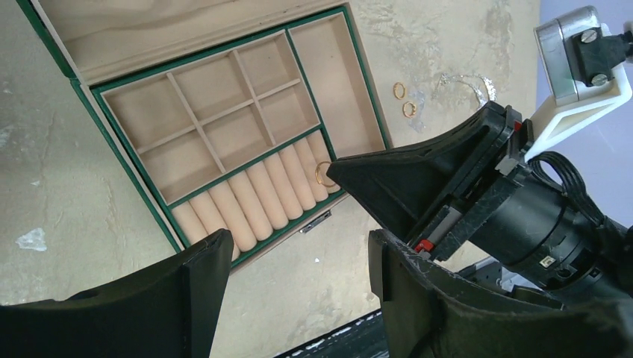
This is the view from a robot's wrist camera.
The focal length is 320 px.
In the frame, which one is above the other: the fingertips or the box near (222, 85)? the box near (222, 85)
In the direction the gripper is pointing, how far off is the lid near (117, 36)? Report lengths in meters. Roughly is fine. approximately 0.12 meters
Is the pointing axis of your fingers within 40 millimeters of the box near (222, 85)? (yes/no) no
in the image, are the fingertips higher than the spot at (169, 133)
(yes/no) no
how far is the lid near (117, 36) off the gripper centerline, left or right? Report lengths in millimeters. left by 117 millimeters
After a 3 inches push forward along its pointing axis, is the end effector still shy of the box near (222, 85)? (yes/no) yes
